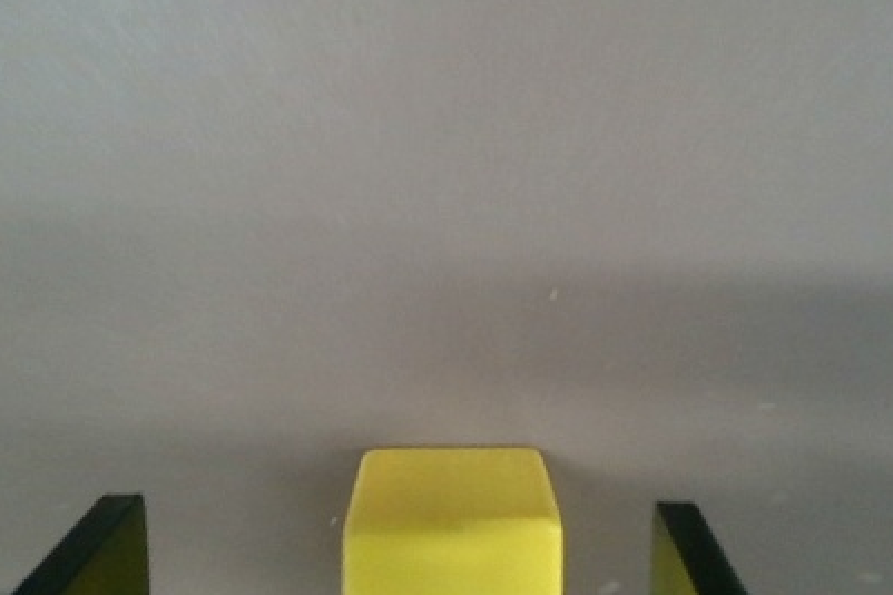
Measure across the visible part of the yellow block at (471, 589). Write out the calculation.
Real size ≈ 5.1 cm
Endpoints: (341, 589), (562, 589)
Size in pixels = 562 - 341 = 221 px
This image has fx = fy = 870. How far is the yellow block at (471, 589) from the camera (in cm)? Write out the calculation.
Depth = focal length * real size / size in pixels = 870 * 5.1 / 221 = 20.1 cm
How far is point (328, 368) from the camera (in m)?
0.239
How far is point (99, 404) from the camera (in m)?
0.241
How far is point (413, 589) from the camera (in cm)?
19.7
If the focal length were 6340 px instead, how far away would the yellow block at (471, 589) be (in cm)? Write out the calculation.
Depth = focal length * real size / size in pixels = 6340 * 5.1 / 221 = 146.3 cm
